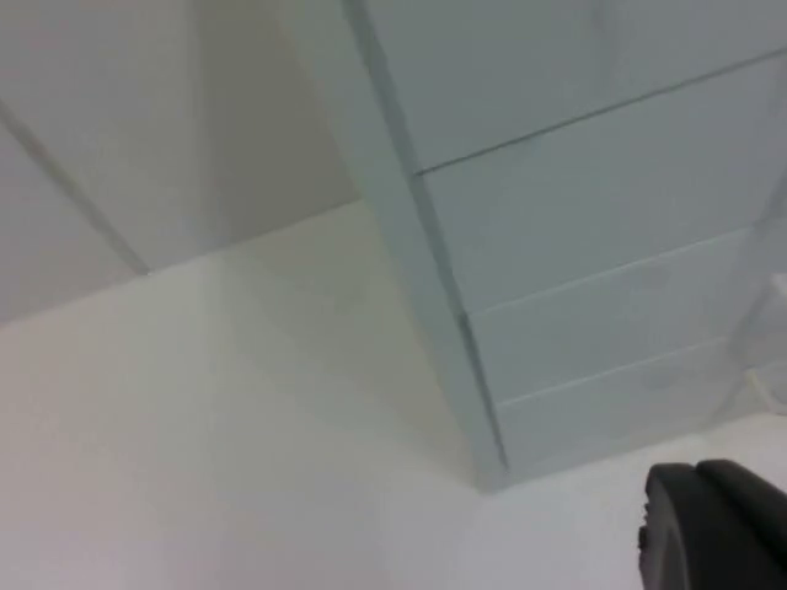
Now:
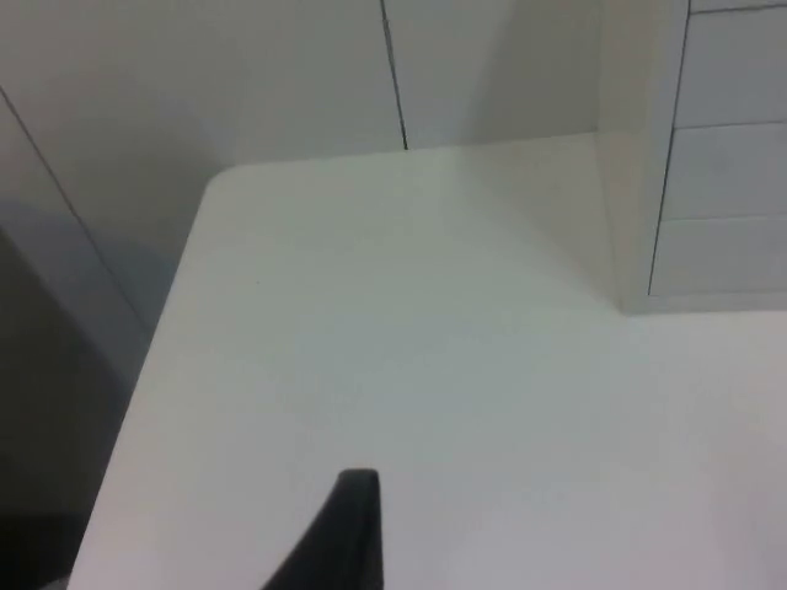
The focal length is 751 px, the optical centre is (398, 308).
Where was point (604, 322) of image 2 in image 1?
[457, 518]
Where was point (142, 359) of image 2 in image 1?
out of view
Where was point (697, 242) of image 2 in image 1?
[551, 413]
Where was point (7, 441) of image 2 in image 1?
out of view
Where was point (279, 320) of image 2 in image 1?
out of view
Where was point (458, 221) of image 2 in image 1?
[234, 383]
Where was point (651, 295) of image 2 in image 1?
[509, 473]
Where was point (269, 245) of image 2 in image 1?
out of view
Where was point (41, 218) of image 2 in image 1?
out of view
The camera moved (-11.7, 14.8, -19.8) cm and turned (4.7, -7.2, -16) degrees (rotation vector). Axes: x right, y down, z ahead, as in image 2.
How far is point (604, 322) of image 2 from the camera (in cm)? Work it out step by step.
Match in image 1: (457, 518)
Lens distortion: small
Without the rotation = (457, 518) rotated by (-4.7, 7.2, 16) degrees = (483, 611)
Disparity in y = 611 - 322 = 289 px
Pixels from centre = 611 - 308 = 303 px
Depth = (focal length * move down - pixels from centre * move ahead) / disparity = (751 * 14.8 - 303 * (-19.8)) / 289 = (11114.8 - (-5999.4)) / 289 = 17114.2 / 289 = 59.2 cm
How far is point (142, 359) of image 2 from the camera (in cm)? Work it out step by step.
Match in image 1: out of view, so can't triangulate
Depth ~ 109.3 cm
